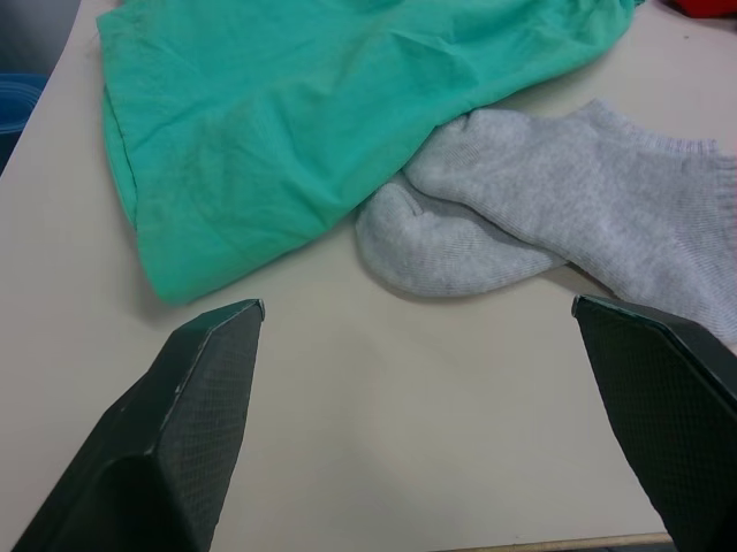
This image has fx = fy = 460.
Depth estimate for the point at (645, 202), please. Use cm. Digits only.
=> 19.6
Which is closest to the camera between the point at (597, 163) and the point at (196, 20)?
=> point at (597, 163)
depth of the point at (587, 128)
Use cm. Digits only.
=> 21.5
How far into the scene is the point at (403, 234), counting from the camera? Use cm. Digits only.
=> 20.4
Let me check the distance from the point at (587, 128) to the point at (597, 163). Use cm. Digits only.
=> 2.2
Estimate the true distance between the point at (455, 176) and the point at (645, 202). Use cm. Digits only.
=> 8.3
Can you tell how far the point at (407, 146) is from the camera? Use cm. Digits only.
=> 21.1
